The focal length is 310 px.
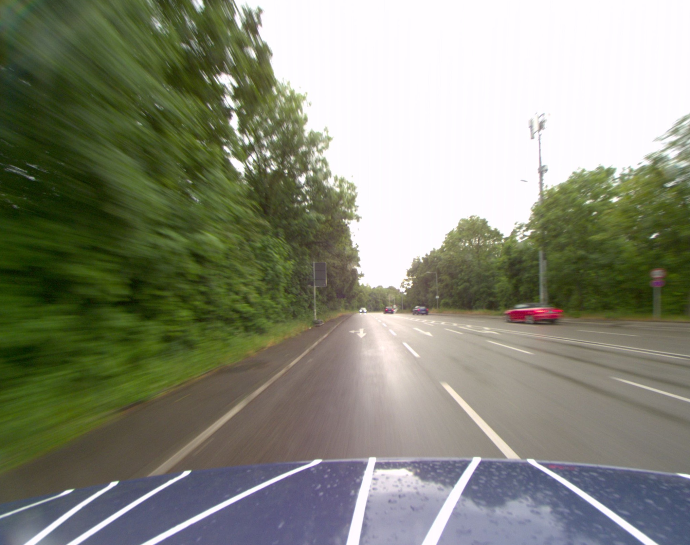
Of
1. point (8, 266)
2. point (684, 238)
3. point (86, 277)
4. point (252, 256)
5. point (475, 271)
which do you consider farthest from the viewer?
point (475, 271)

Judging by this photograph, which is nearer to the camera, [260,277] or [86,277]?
[86,277]

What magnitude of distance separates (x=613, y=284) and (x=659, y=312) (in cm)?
346

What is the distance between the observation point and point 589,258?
64.7 ft

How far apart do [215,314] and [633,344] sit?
13.0 m

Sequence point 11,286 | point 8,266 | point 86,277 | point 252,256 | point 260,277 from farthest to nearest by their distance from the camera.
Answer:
1. point 252,256
2. point 260,277
3. point 86,277
4. point 11,286
5. point 8,266

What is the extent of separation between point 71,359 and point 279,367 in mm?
3957

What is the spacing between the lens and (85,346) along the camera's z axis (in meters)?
5.07

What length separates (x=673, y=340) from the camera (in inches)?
385

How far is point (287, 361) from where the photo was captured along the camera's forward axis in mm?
8290

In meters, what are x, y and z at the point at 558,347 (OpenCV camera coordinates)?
(6.99, 2.42, 9.26)

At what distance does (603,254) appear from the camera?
2205cm

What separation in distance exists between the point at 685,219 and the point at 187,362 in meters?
22.8

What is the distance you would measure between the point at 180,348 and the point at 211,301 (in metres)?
1.90

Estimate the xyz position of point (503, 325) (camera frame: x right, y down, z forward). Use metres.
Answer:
(9.80, 3.29, 17.93)

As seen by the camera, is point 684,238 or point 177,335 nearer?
point 177,335

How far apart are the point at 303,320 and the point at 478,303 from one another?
31.6 meters

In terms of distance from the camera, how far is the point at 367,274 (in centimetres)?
4199

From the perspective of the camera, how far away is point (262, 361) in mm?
8559

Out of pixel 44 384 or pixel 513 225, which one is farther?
pixel 513 225

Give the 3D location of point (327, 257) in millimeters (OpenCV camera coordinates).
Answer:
(-1392, -1260, 28150)

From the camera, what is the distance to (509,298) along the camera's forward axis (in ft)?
105

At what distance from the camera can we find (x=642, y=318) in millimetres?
16308
